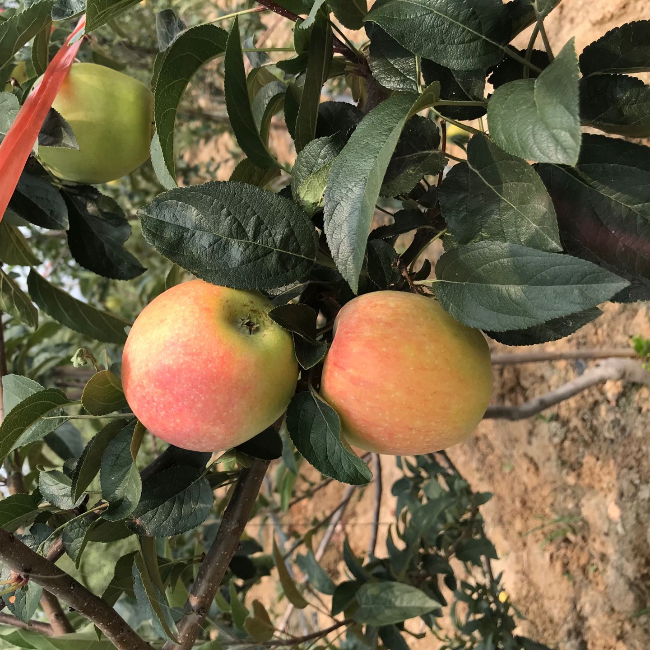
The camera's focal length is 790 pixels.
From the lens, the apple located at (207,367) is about 34.0 centimetres away.
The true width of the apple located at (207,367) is 7.7 centimetres.
